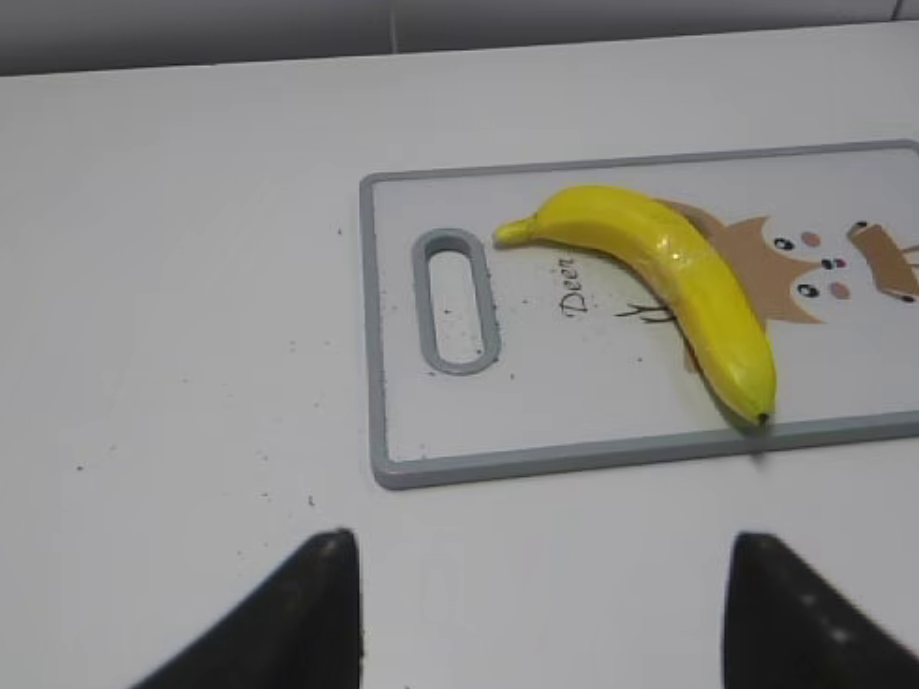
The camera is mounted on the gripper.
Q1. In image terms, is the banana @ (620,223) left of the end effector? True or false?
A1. false

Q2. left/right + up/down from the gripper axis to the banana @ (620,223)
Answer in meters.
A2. Shift 0.046 m right and 0.038 m down.

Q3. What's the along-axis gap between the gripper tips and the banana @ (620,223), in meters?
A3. About 0.372 m, forward only.

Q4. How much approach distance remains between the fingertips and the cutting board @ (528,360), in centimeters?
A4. Around 31.8 cm to go.

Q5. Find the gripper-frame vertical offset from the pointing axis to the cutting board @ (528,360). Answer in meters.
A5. It's 0.094 m down.

